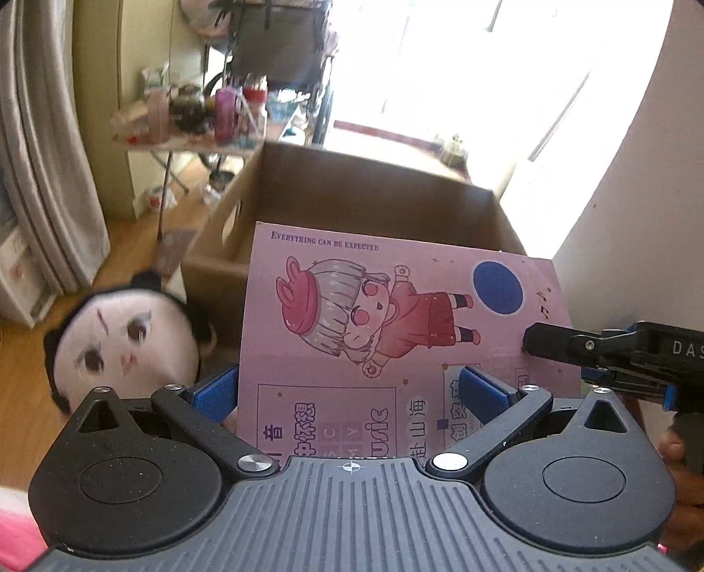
1. is the spot at pixel (460, 330) closer than 0.2 meters to the camera
Return a boolean.
true
2. How far away from the viewer does the spot at pixel (124, 225) sit?
That's 1.098 meters.
3. What distance separates the spot at pixel (461, 117) from the camera?
The camera is 2.138 meters from the spot at pixel (461, 117).
4. Okay, the spot at pixel (174, 48) versus the spot at pixel (336, 506): which one's closer to the camera?
It's the spot at pixel (336, 506).
5. What's the range from the camera to the spot at pixel (302, 287)?
It's about 0.149 meters away.
